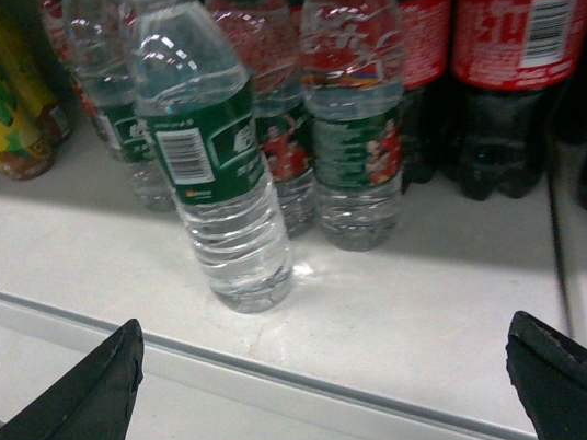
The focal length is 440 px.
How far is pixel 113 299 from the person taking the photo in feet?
1.130

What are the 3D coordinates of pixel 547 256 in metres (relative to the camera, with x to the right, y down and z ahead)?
(0.181, 0.026, 0.316)

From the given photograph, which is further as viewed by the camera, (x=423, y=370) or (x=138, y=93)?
(x=423, y=370)

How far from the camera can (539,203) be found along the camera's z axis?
355mm

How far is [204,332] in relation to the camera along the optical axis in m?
0.307

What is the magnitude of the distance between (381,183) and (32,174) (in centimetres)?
41.8

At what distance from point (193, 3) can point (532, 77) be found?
21.3 centimetres

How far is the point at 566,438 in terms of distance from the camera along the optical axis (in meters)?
0.081

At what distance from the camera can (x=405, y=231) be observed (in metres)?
0.351

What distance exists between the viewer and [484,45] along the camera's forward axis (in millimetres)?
280

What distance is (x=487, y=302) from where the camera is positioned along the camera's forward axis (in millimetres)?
294

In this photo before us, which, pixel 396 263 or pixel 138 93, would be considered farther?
pixel 396 263

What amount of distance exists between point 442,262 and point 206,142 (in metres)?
0.200

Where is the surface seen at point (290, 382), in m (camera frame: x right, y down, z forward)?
(-0.002, 0.105, 0.279)

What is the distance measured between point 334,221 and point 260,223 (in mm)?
84

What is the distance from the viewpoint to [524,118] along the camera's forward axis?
30.7 cm

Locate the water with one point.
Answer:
[208, 168]

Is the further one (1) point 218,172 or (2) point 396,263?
(2) point 396,263
